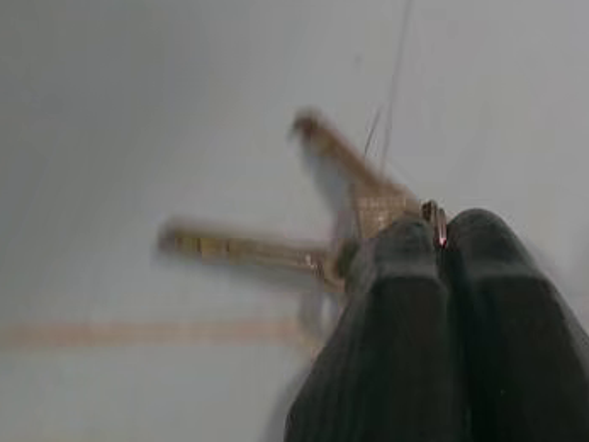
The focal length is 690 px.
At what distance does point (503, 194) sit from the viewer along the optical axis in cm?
12.6

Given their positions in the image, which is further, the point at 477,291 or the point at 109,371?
the point at 109,371

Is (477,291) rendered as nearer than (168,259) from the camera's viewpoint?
Yes

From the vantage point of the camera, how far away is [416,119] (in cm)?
13.9

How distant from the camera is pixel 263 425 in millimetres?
105

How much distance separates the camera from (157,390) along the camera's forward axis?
0.109 m

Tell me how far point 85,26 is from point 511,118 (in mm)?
106

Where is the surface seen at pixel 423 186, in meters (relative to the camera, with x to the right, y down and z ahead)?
(0.024, -0.007, 0.128)

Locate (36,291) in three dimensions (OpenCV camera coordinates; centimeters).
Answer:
(-4.3, 1.2, 12.3)

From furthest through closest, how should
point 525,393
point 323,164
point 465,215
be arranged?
point 323,164 > point 465,215 > point 525,393

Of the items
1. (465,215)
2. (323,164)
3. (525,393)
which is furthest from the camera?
(323,164)

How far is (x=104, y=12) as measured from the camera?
0.181 m

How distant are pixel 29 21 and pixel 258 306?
10.9 centimetres

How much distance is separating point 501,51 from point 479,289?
0.327 feet

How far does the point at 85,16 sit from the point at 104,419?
0.113 m

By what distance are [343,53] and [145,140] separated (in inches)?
1.88

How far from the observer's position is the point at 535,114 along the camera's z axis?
14.0cm

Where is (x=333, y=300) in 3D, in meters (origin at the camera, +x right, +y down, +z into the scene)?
(0.007, 0.013, 0.117)

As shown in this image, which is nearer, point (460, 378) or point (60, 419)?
point (460, 378)

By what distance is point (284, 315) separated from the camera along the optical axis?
0.376 feet

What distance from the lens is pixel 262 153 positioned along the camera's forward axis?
13.8cm

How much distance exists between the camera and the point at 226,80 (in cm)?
15.4

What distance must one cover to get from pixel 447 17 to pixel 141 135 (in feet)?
0.257
